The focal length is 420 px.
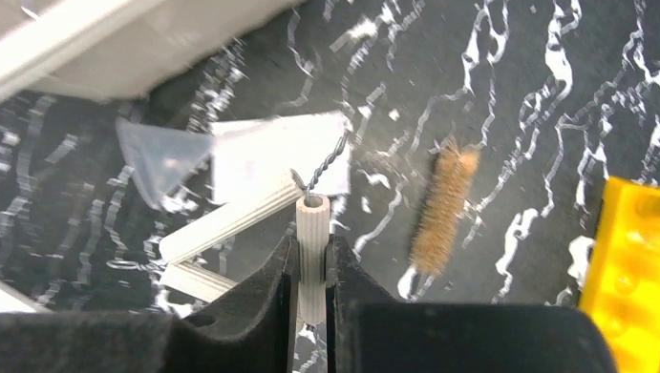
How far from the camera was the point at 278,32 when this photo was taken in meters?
0.30

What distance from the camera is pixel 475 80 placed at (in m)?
0.30

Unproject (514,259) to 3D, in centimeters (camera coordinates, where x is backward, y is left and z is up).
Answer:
(-29.8, -13.5, -5.4)

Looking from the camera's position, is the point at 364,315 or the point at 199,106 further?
the point at 199,106

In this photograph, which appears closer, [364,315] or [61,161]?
[364,315]

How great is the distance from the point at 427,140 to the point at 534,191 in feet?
0.28

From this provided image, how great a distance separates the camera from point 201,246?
14.3cm

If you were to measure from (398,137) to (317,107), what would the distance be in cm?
6.3

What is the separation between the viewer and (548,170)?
295mm

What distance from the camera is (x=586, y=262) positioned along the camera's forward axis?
296 mm

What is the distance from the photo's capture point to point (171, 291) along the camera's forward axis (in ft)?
1.02

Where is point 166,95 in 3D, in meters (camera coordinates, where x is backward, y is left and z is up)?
(-0.306, 0.120, 0.067)

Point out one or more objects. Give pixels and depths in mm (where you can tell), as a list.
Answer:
- clear funnel [168,157]
- pale ribbed rod [311,224]: 130 mm
- tan-bristled brush [442,212]: 282 mm

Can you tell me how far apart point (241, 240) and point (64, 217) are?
0.448ft

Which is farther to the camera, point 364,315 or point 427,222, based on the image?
point 427,222

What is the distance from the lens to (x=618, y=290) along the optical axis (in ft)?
0.93

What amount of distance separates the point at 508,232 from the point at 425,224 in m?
0.06

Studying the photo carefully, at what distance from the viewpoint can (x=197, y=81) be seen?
1.000 ft
